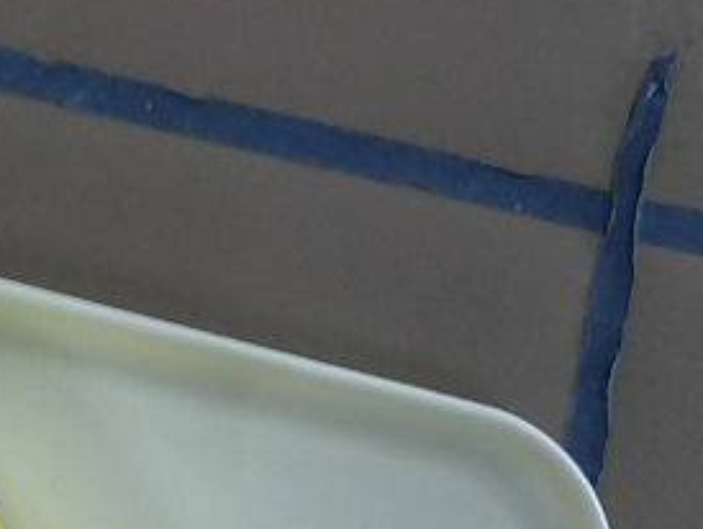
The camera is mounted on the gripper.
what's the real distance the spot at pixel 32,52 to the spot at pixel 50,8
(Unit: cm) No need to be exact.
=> 1 cm.
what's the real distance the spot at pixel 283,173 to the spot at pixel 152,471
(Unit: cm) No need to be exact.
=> 7 cm.
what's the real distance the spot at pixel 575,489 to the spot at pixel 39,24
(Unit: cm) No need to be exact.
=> 15 cm.
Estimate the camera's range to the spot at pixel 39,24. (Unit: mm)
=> 259 mm.
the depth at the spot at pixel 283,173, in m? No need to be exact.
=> 0.26 m.
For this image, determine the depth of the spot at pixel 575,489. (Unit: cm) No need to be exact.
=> 25 cm.
